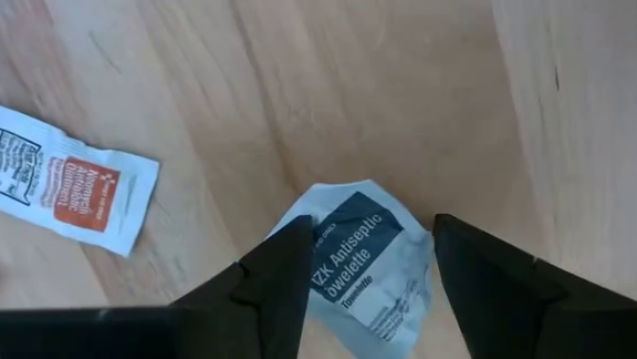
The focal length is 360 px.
From the fingertips, the distance to the white antiseptic packet at (x=362, y=266) comes to 0.5 inches.
